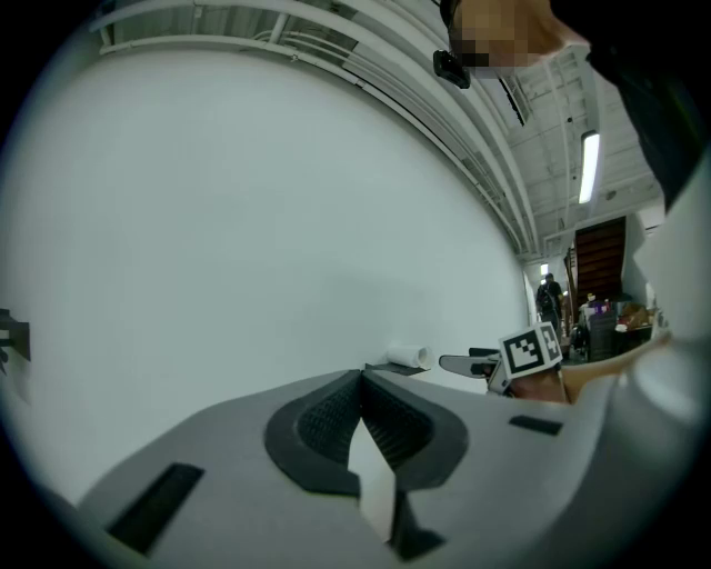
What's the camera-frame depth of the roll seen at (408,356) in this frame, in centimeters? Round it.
41 centimeters.
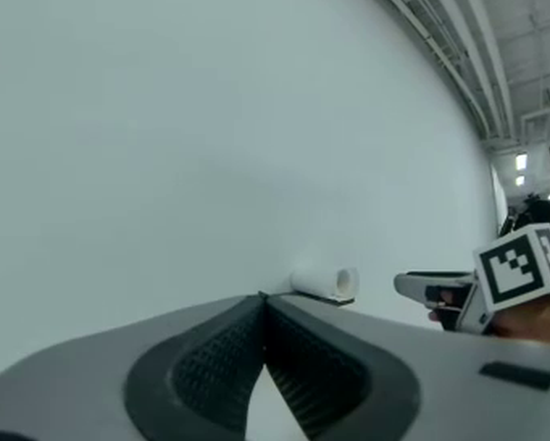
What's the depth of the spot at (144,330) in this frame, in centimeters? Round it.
7 centimeters.
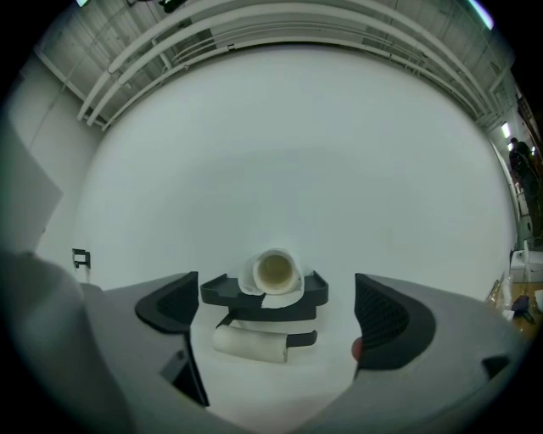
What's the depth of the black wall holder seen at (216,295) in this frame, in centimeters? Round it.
14 centimeters.
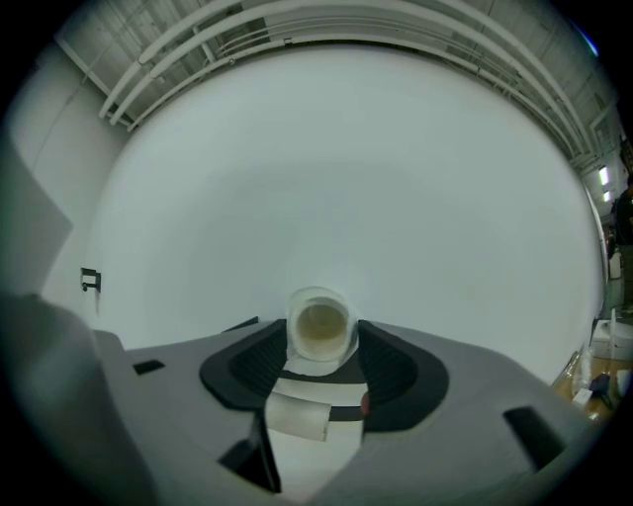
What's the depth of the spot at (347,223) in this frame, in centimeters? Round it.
23 centimeters.
